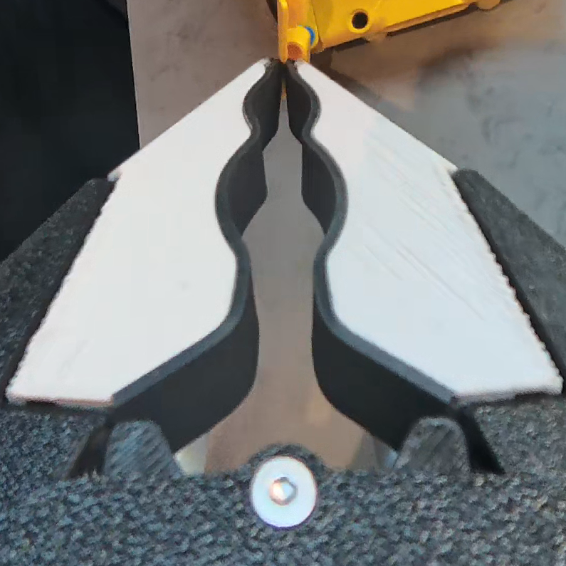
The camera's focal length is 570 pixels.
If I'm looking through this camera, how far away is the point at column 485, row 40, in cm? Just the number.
14.4
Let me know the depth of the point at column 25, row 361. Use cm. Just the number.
7.3
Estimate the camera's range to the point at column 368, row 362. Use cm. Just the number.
7.3
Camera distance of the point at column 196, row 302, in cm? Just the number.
7.7
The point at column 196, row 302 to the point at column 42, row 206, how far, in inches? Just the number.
6.8
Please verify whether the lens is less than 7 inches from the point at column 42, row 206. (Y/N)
N
